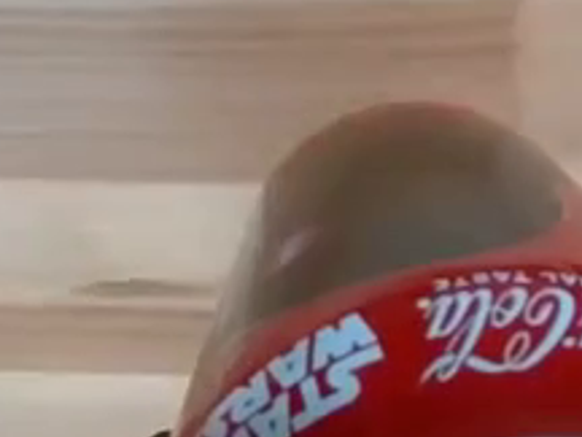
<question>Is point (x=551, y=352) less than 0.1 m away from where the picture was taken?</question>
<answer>Yes.</answer>
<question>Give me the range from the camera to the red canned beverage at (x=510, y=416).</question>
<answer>About 0.06 m.</answer>
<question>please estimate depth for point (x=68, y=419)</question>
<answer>About 0.20 m.</answer>
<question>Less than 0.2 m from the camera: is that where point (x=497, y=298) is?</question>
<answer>Yes.</answer>
